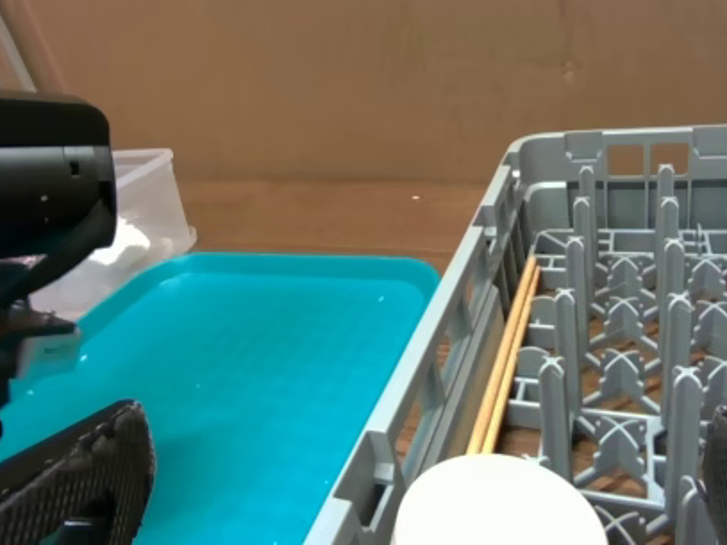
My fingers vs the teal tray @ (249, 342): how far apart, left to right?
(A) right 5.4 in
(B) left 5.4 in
B
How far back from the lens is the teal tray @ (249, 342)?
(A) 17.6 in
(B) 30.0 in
A
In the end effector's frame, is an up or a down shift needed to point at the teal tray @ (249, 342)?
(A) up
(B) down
B
